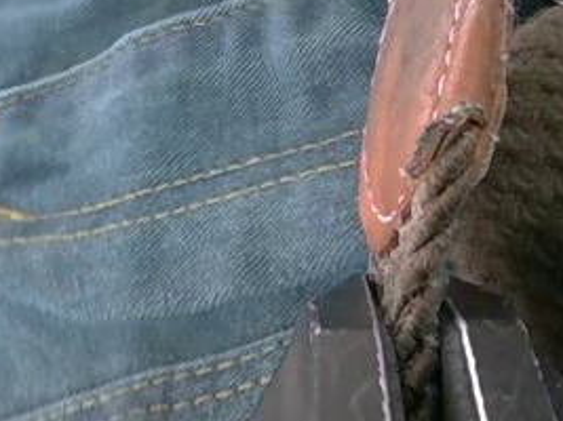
How far away does pixel (243,125) sit from the point where this was shot? -> 6.5 inches
I want to know how far pixel (159,392) is from the camera. -> 6.2 inches
How much distance separates the camera from pixel (498,415)? -> 2.6 inches
